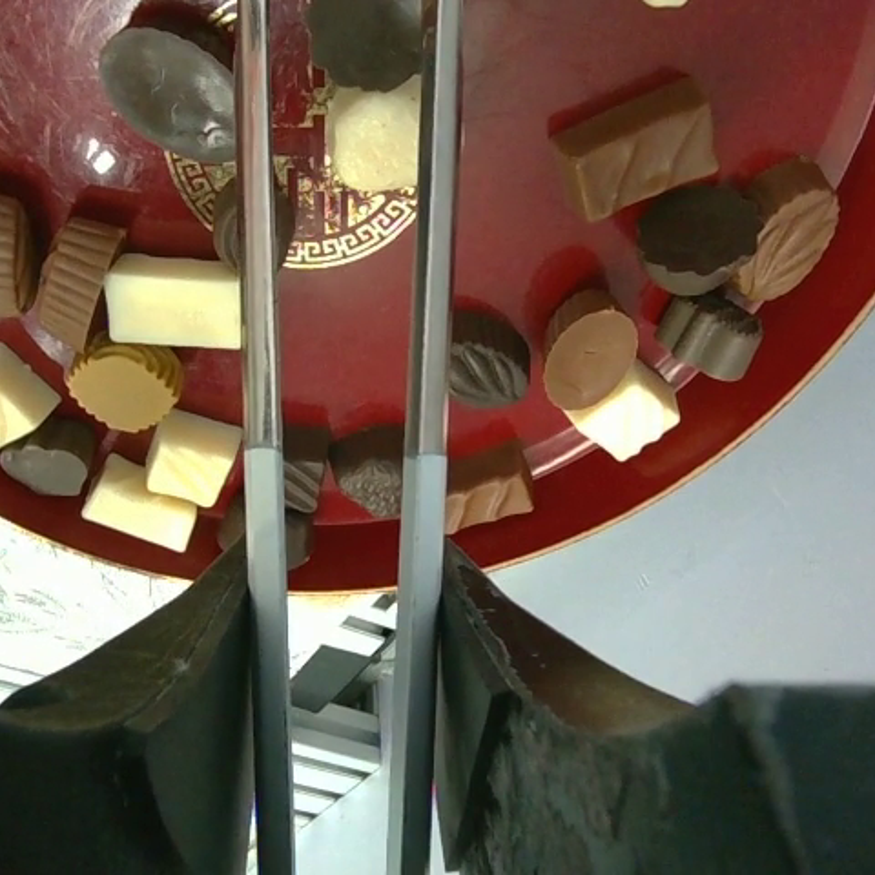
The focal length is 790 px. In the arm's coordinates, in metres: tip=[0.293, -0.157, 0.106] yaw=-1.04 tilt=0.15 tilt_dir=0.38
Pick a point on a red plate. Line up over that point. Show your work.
Red plate: at (812, 62)
Going straight down, the gripper lands at: (340, 280)
Gap right in the picture ≈ 0.111 m
Gap up in the picture ≈ 0.057 m
Picture right, in the arm's axes = (cos(yaw), sin(yaw)) = (cos(-1.04), sin(-1.04)) = (0.506, -0.862)
Picture up, in the arm's axes = (-sin(yaw), cos(yaw)) = (0.862, 0.506)
Move = gap right * picture right + gap up * picture up = 0.111 * (0.506, -0.862) + 0.057 * (0.862, 0.506) = (0.105, -0.067) m
New position = tip + move = (0.293, -0.157) + (0.105, -0.067) = (0.398, -0.224) m
Distance to move = sqrt(0.105^2 + (-0.067)^2) = 0.125 m
Lined up to begin with (within 0.02 m)? 0.125 >= 0.02, so no
